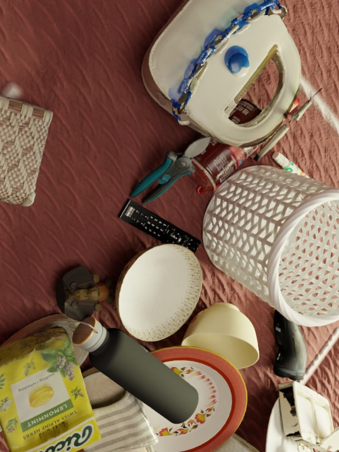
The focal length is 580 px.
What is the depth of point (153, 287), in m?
0.79
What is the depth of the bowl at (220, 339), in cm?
89.0
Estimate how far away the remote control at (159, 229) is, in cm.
83.6
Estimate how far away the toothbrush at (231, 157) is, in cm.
85.4
